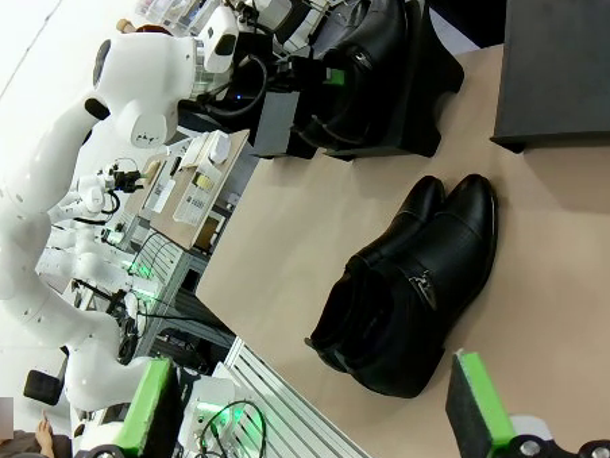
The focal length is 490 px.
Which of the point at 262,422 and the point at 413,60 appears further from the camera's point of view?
the point at 262,422

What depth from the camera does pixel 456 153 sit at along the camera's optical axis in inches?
25.52

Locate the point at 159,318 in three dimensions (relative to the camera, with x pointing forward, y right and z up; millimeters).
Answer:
(2037, -629, -386)

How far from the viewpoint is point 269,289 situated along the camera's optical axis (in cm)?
91.7

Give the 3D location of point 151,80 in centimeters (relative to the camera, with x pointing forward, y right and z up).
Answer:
(57.7, -19.2, 18.7)

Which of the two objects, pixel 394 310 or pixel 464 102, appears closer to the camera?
pixel 394 310

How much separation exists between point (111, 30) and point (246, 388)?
459.2cm

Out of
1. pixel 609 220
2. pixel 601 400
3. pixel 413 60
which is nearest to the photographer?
pixel 601 400

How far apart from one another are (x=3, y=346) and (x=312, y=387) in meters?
4.732

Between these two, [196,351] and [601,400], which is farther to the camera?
[196,351]

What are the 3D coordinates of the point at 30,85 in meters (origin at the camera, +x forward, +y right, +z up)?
(4.233, -2.752, 1.446)

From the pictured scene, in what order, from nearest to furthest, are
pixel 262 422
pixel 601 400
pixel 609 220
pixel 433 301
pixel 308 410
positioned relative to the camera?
pixel 601 400 → pixel 609 220 → pixel 433 301 → pixel 308 410 → pixel 262 422

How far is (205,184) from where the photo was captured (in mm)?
2199

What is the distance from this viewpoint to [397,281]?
49.2 cm

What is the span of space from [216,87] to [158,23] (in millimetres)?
4794

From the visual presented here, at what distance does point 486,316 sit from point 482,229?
9.7cm

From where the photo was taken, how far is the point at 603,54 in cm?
39.0

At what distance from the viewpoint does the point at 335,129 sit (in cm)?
68.7

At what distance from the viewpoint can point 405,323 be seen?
0.479 meters

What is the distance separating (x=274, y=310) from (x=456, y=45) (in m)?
1.789

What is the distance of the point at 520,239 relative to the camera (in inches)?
19.39

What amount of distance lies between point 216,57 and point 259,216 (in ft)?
1.883

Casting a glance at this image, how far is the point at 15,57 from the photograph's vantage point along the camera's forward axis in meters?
4.089
